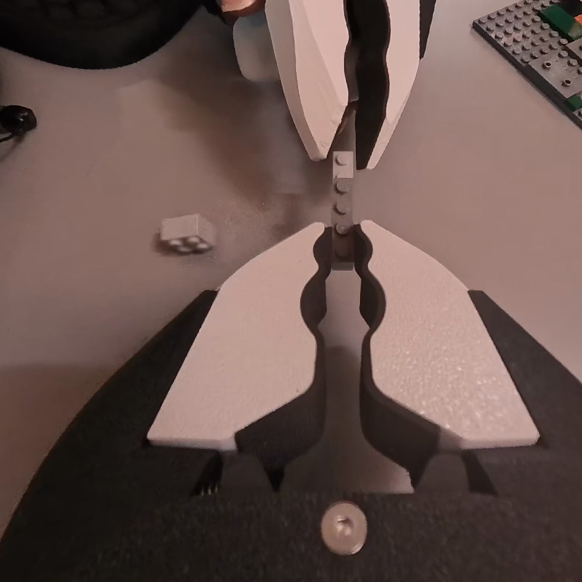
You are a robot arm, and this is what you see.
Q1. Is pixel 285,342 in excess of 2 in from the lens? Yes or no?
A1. yes

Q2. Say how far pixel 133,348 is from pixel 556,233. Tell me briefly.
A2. A string stretched from pixel 133,348 to pixel 556,233 would measure 19.9 cm.

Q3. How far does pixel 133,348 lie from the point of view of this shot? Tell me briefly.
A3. The range from the camera to pixel 133,348 is 17.3 cm.

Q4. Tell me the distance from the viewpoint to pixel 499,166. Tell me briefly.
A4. The estimated depth of pixel 499,166 from the camera is 18.8 cm.

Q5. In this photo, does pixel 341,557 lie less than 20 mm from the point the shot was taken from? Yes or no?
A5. no

